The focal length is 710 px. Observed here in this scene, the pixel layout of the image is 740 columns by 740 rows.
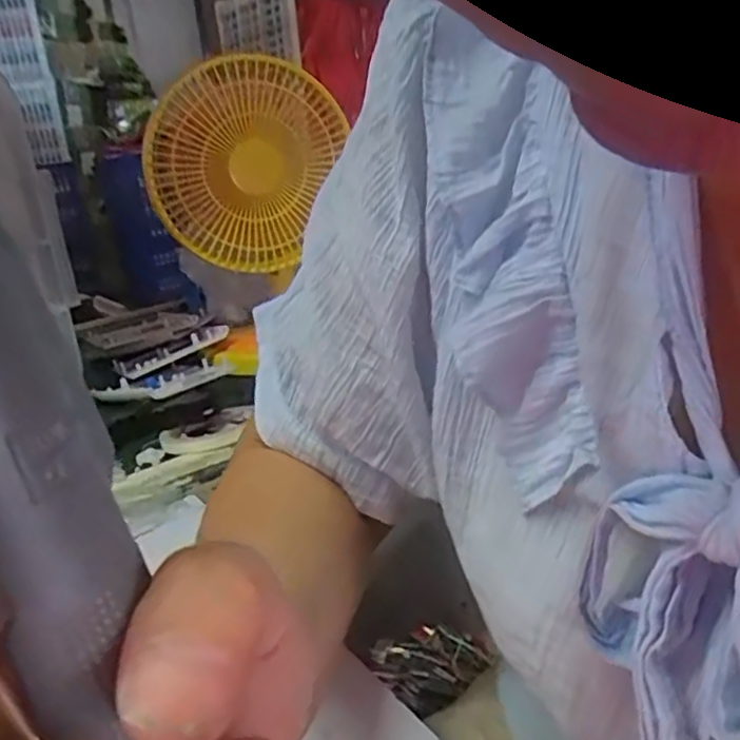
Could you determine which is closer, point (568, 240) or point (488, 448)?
point (568, 240)

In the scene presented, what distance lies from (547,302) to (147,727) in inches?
6.90

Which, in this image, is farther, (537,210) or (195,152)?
(195,152)

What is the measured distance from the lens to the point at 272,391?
36.1 centimetres

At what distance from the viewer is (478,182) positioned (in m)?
0.24

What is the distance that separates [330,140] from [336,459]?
0.51m

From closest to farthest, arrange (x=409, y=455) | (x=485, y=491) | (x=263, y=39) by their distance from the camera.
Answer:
1. (x=485, y=491)
2. (x=409, y=455)
3. (x=263, y=39)

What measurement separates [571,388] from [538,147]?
80 mm

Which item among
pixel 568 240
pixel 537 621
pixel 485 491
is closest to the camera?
pixel 568 240

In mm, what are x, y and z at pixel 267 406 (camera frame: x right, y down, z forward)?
(-53, 19, 365)

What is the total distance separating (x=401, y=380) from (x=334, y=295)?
5.6 centimetres

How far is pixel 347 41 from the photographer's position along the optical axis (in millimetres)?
2178

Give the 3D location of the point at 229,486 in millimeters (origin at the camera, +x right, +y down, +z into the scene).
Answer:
(-68, 56, 345)

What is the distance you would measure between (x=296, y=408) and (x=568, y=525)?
0.15 metres

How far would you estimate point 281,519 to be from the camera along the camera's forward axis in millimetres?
342

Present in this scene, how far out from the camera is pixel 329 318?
1.051ft

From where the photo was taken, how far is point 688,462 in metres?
0.19

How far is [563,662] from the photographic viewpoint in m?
0.25

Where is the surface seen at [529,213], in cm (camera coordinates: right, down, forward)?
(5.2, -5.1, 23.4)

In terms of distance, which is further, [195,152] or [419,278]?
[195,152]

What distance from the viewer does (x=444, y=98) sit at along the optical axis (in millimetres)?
248

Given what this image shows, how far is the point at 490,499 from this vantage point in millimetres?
285

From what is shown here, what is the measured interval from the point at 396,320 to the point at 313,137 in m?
0.53
